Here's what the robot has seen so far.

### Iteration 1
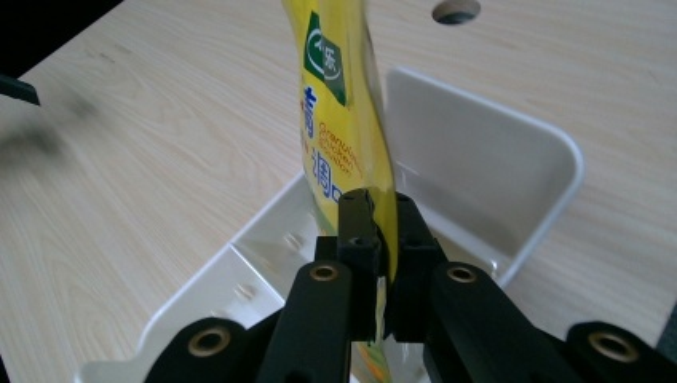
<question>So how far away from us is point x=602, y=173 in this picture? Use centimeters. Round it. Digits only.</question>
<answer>24</answer>
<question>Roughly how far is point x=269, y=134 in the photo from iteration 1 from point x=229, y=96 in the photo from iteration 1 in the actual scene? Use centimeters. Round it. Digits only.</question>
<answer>9</answer>
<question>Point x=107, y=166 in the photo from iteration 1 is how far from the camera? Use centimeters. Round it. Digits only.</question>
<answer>38</answer>

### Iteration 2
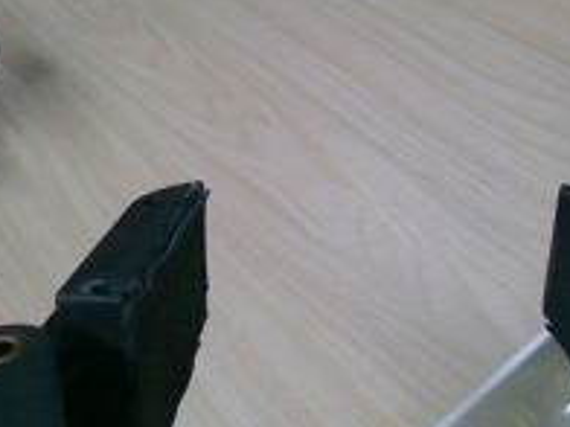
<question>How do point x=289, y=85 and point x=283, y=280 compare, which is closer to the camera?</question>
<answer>point x=283, y=280</answer>
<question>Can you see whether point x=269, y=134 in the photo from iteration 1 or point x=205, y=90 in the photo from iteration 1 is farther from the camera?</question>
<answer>point x=205, y=90 in the photo from iteration 1</answer>
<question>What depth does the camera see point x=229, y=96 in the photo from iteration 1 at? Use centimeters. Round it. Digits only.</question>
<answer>39</answer>
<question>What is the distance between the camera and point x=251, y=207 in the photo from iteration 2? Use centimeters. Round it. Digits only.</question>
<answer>35</answer>
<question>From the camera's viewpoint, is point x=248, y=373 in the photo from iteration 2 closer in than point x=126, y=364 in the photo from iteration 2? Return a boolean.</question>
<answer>false</answer>
